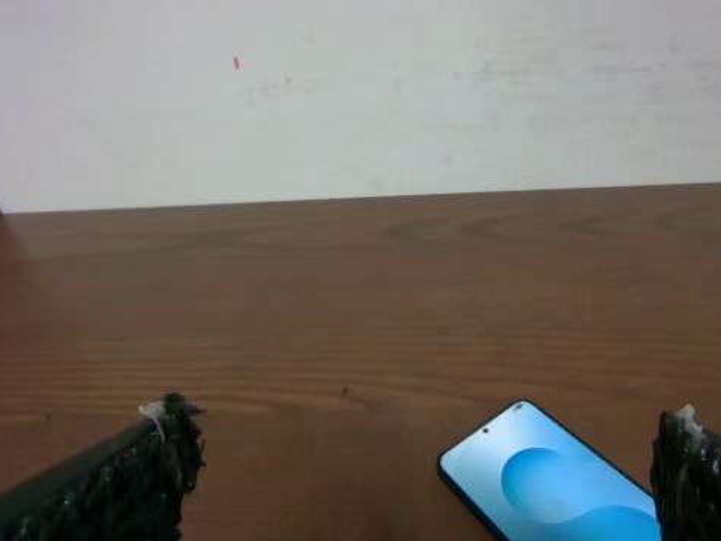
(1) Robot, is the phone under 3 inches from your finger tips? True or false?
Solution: False
